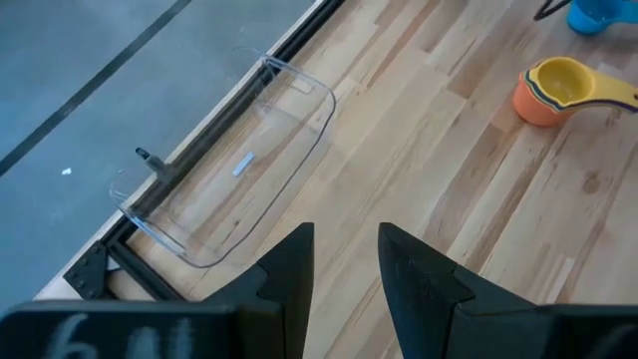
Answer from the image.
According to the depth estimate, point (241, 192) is 0.463 m from the camera.
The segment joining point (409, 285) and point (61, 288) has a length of 0.504 m.
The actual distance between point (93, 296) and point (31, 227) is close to 1.407 m.
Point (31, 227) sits 1.406 m from the camera.
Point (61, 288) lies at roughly 0.414 m from the camera.
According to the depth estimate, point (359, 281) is 0.411 m from the camera.
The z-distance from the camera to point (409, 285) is 0.079 m.
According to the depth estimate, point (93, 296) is 0.404 m from the camera.
